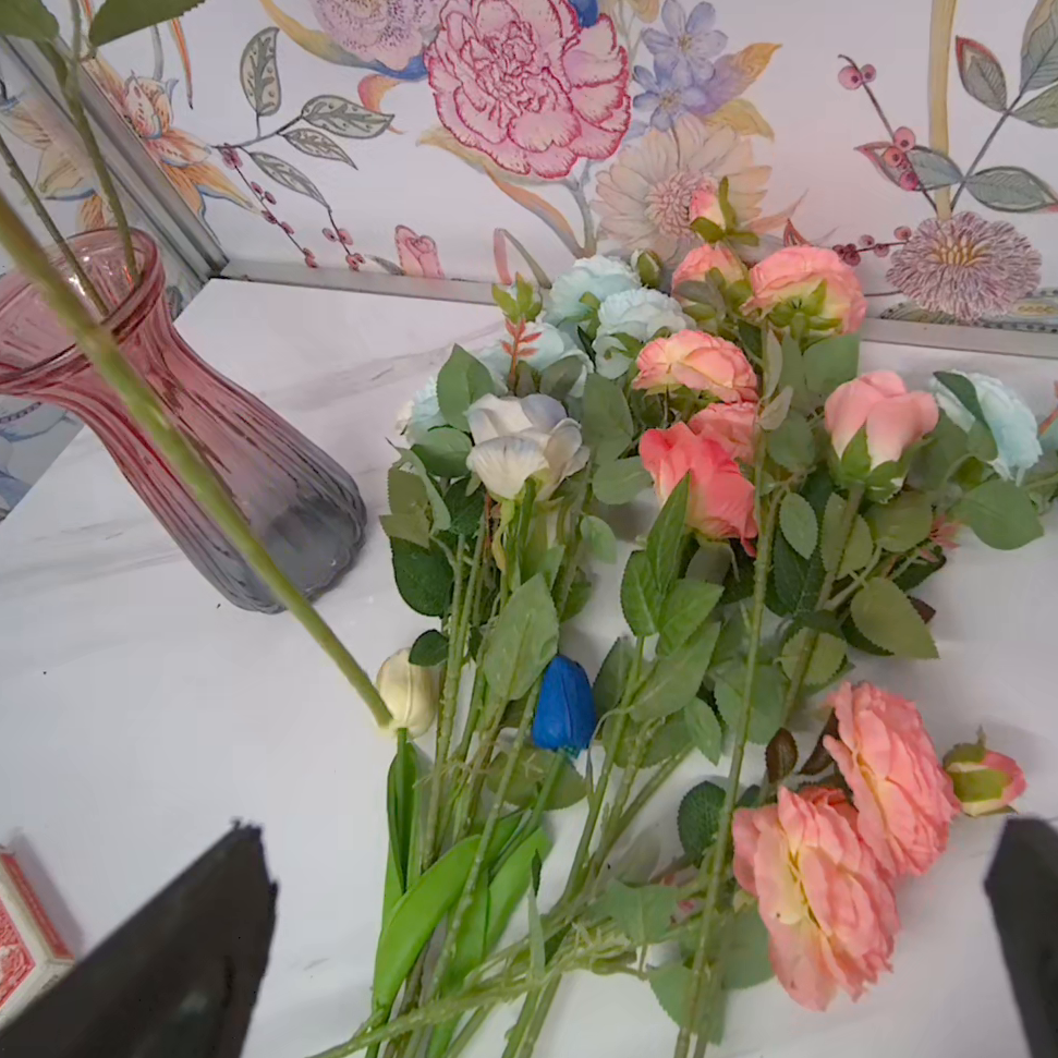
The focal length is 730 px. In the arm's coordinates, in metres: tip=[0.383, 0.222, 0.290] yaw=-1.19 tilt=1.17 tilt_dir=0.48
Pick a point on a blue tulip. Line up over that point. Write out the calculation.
Blue tulip: pixel (567, 717)
Spot straight below the gripper: (774, 1049)
Error right in the image ≈ -0.086 m
Error up in the image ≈ 0.123 m
Image right, in the arm's axes = (cos(yaw), sin(yaw)) = (cos(-1.19), sin(-1.19)) = (0.372, -0.928)
Image up, in the arm's axes = (-sin(yaw), cos(yaw)) = (0.928, 0.372)
Move = error right × image right + error up × image up = -0.086 × (0.372, -0.928) + 0.123 × (0.928, 0.372) = (0.082, 0.126) m
New position = tip + move = (0.383, 0.222) + (0.082, 0.126) = (0.465, 0.348) m
Distance to move = √(0.082² + 0.126²) = 0.150 m
Already lined up (within 0.02 m)? 0.150 ≥ 0.02, so no
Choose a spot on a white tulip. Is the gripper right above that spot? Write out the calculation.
White tulip: pixel (531, 445)
Spot straight below the gripper: (774, 1049)
Error right in the image ≈ -0.095 m
Error up in the image ≈ 0.239 m
Image right, in the arm's axes = (cos(yaw), sin(yaw)) = (cos(-1.19), sin(-1.19)) = (0.372, -0.928)
Image up, in the arm's axes = (-sin(yaw), cos(yaw)) = (0.928, 0.372)
Move = error right × image right + error up × image up = -0.095 × (0.372, -0.928) + 0.239 × (0.928, 0.372) = (0.186, 0.177) m
New position = tip + move = (0.383, 0.222) + (0.186, 0.177) = (0.569, 0.399) m
Distance to move = √(0.186² + 0.177²) = 0.257 m
Lined up (within 0.02 m)? 0.257 ≥ 0.02, so no
